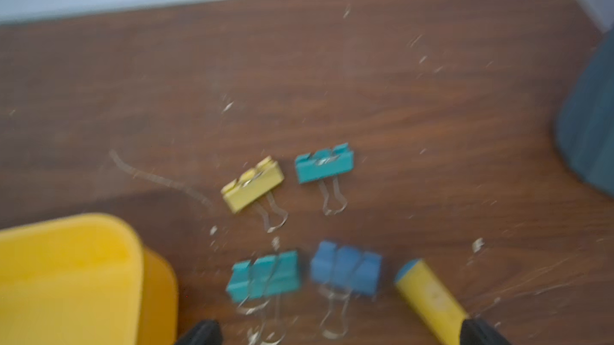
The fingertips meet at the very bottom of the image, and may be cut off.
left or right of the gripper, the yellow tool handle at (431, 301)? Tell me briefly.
Hmm, right.
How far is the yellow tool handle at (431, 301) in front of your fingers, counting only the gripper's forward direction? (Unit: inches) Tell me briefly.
It's 3.2 in.
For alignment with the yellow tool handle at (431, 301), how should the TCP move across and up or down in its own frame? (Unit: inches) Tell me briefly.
You'd move 2.8 in right and 3.0 in down.
